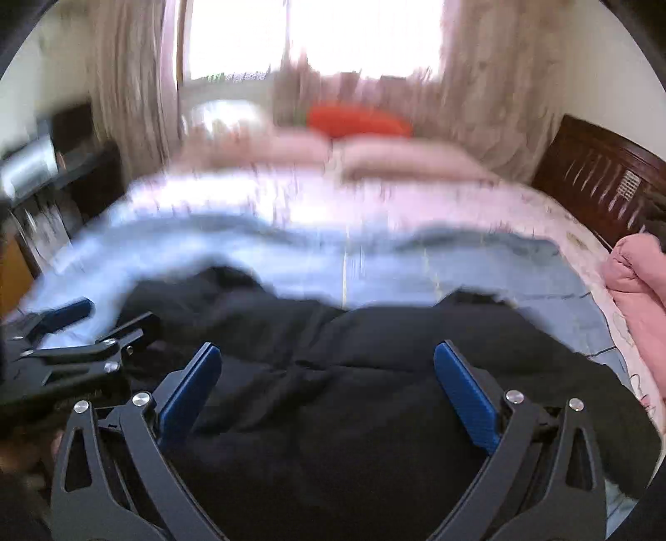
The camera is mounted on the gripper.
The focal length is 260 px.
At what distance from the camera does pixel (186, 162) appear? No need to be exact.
It's about 848 mm away.

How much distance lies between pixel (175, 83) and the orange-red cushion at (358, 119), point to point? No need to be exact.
Somewhere around 1024 mm.

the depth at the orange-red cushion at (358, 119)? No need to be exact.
About 969 mm from the camera.

